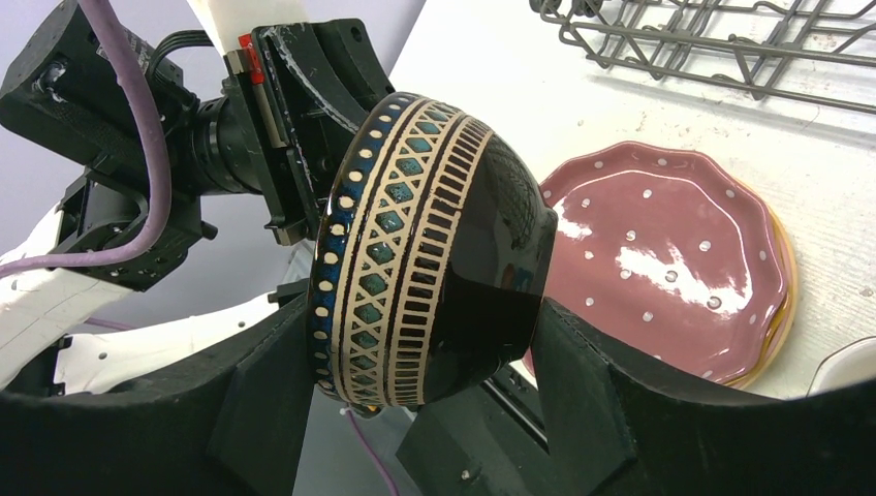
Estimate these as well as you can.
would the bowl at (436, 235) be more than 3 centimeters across Yes
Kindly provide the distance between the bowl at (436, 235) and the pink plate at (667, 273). Around 26.2 centimeters, point to point.
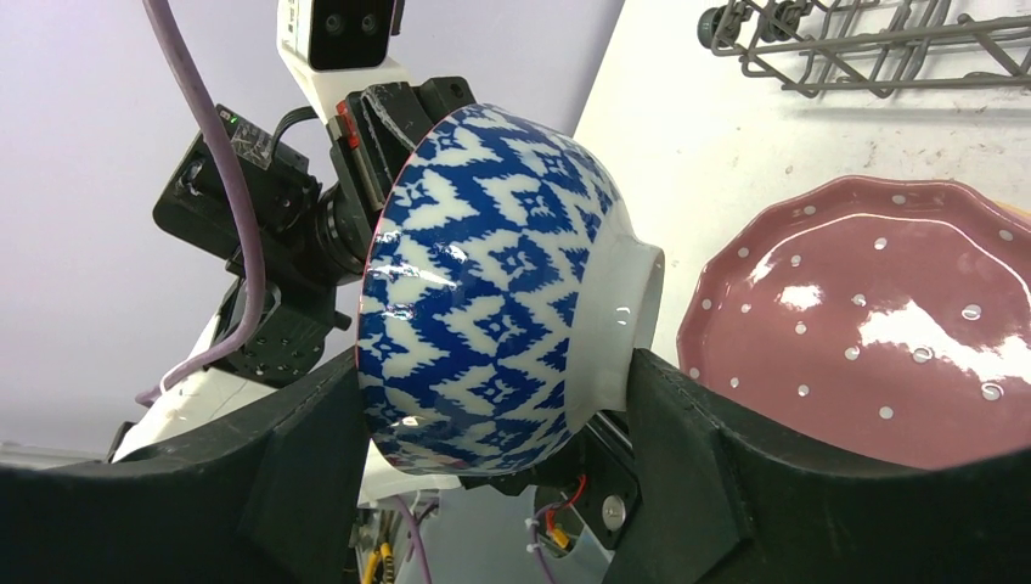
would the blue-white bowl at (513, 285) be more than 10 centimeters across No
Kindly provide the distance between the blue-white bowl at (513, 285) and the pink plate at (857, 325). Around 25.5 centimeters, point to point.
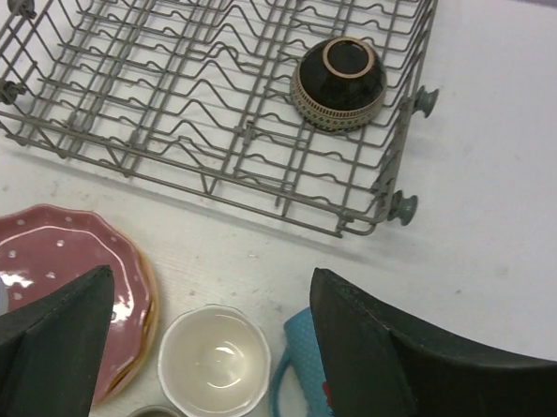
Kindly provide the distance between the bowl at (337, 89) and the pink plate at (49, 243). Around 33.8 centimeters, point to point.
